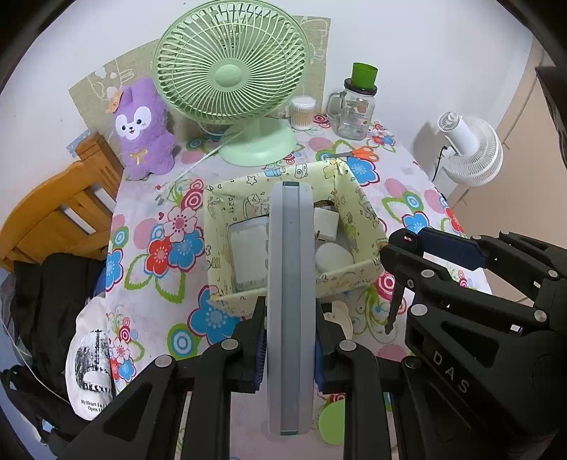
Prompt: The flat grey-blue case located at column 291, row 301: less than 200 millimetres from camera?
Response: Yes.

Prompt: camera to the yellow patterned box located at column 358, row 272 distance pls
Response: 213 millimetres.

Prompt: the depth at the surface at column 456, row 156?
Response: 543 millimetres.

